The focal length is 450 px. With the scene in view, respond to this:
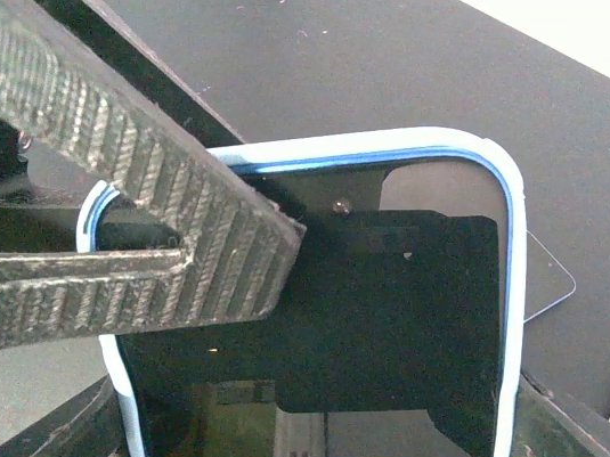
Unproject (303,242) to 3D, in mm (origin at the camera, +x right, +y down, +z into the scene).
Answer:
(0, 2, 78)

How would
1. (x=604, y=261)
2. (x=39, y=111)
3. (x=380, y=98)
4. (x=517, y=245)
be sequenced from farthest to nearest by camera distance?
(x=380, y=98), (x=604, y=261), (x=517, y=245), (x=39, y=111)

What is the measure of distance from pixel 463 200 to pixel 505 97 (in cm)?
48.3

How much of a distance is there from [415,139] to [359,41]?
52.2cm

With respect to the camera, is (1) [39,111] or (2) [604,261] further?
(2) [604,261]

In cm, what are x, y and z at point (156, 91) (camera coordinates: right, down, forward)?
(-2.6, -2.4, 7.7)

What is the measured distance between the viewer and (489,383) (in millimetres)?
83

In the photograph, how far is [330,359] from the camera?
0.278 feet

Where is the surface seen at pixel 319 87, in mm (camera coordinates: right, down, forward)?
(17, -156, 498)

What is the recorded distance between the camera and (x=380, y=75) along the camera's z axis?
1.673 feet

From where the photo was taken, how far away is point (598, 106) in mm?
487

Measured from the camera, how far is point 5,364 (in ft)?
1.08

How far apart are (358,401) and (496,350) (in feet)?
0.09

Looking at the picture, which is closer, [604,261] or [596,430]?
[596,430]

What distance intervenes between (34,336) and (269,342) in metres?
0.04

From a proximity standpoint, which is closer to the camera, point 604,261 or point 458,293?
point 458,293

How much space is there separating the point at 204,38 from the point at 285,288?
21.11 inches

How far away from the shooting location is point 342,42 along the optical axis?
54.2cm

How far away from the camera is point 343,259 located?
0.258ft

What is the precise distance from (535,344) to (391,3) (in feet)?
1.52

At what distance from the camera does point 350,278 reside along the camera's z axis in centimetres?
8.0

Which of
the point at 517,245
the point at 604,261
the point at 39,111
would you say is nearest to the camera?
the point at 39,111

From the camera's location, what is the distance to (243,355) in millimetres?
84
